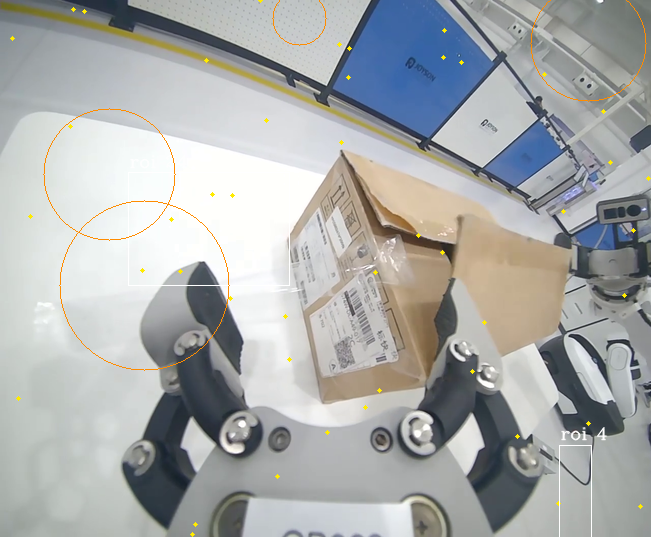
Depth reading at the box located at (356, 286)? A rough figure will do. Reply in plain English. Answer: From the look of it, the box located at (356, 286) is 0.23 meters from the camera.
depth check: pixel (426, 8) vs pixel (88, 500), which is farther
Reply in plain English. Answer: Comparing how far pixel (426, 8) and pixel (88, 500) are from the camera, the farther is pixel (426, 8).
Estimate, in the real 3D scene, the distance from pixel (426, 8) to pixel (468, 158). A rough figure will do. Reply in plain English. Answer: Measured in 3D, the distance from pixel (426, 8) to pixel (468, 158) is 2.08 meters.
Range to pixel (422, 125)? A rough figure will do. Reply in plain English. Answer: Measured from the camera, pixel (422, 125) is 2.68 meters away.
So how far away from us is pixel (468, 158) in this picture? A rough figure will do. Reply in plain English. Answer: From the viewpoint of this photo, pixel (468, 158) is 3.34 meters away.
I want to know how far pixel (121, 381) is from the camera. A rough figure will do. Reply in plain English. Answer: Relative to the camera, pixel (121, 381) sits at a depth of 0.20 meters.
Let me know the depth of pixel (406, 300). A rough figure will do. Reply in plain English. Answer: Pixel (406, 300) lies at roughly 0.20 meters from the camera.
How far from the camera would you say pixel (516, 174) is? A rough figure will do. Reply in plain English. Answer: The range from the camera to pixel (516, 174) is 3.95 meters.
